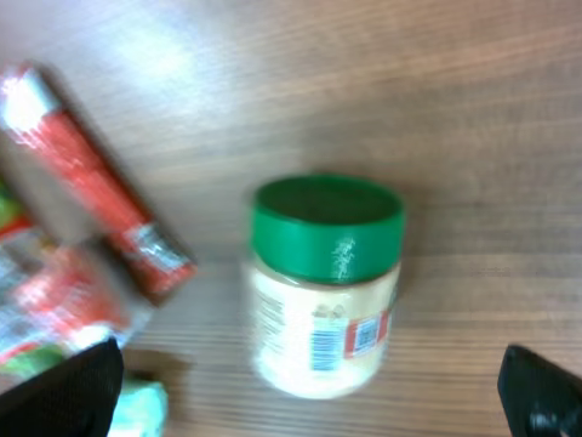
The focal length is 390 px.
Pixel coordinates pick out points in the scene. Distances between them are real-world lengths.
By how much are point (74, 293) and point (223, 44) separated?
0.544 feet

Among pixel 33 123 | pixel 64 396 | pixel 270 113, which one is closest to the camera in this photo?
pixel 64 396

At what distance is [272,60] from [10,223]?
0.212 m

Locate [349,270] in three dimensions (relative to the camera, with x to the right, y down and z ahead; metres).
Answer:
(0.022, 0.019, 0.147)

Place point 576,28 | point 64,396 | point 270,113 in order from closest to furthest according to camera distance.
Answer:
point 64,396, point 576,28, point 270,113

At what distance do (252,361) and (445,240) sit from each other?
15.3 centimetres

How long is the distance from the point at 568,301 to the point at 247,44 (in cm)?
20.1

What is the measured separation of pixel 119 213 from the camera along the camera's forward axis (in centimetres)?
24.4

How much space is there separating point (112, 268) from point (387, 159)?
183mm

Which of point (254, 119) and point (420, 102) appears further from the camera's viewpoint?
point (254, 119)

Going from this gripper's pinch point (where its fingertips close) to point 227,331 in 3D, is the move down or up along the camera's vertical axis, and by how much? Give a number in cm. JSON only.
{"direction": "down", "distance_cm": 4.1}

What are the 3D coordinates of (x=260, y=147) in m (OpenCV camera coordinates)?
(-0.016, -0.038, 0.210)

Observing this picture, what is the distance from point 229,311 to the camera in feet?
0.847

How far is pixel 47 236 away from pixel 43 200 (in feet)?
0.089

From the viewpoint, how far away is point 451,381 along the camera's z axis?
0.223 metres

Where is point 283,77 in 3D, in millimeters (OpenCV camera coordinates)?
(-4, -69, 192)

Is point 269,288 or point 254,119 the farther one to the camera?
point 254,119

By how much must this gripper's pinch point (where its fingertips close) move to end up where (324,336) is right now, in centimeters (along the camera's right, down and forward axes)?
(0.9, 1.3, 6.3)

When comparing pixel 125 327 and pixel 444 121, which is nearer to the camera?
pixel 444 121

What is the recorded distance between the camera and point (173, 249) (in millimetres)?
251

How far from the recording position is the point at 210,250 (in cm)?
24.5

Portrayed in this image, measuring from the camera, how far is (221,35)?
195mm

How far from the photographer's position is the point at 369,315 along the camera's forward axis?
0.158 m

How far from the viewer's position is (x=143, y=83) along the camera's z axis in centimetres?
21.9

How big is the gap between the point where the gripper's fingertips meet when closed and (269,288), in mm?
68

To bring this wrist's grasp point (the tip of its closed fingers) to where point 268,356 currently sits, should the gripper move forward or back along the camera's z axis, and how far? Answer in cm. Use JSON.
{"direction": "forward", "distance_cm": 8.1}

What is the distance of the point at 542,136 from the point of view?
6.47 inches
